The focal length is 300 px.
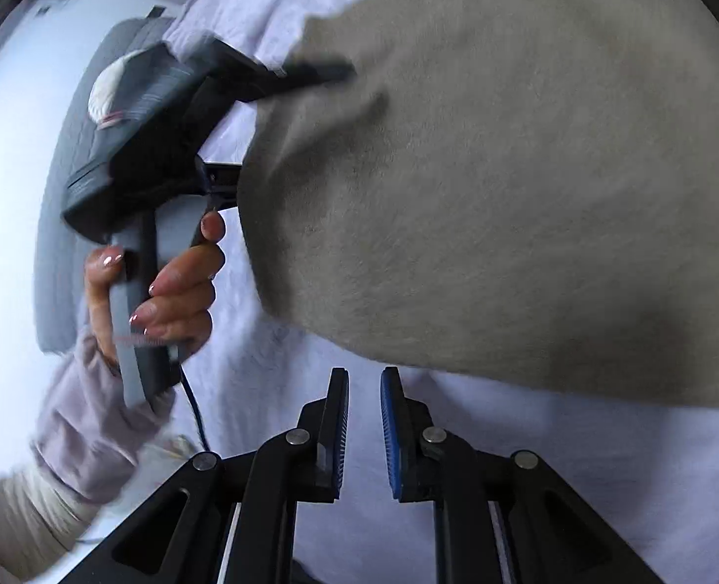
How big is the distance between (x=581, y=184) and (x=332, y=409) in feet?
0.407

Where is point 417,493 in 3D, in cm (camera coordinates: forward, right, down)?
(6.3, 1.5, 5.1)

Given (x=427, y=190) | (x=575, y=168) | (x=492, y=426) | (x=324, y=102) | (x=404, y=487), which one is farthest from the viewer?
(x=324, y=102)

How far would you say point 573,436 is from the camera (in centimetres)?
8.6

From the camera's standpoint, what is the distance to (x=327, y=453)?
0.250 ft

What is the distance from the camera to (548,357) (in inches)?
3.84

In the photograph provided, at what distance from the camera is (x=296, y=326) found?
203 mm

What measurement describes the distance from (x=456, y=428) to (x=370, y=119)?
0.558 feet

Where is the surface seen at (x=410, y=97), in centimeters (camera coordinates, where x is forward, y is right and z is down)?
(14.0, 2.8, -10.6)

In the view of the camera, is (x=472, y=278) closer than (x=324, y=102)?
Yes

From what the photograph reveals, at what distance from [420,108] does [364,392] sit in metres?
0.156

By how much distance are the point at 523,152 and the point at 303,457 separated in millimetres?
137

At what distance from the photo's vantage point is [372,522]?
14.7 centimetres

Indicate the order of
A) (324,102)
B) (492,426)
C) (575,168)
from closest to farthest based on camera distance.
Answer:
(575,168) → (492,426) → (324,102)

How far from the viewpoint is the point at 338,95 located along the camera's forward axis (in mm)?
174

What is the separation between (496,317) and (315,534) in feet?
0.729

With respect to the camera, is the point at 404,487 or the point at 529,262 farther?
the point at 529,262

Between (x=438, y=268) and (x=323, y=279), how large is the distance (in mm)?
73

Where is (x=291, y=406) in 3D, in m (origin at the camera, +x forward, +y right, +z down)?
(0.207, -0.050, 0.083)

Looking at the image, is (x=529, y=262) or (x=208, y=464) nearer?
(x=208, y=464)

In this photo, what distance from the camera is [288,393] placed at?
0.210m

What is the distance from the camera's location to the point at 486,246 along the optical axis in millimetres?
117

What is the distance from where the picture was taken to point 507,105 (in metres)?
0.106
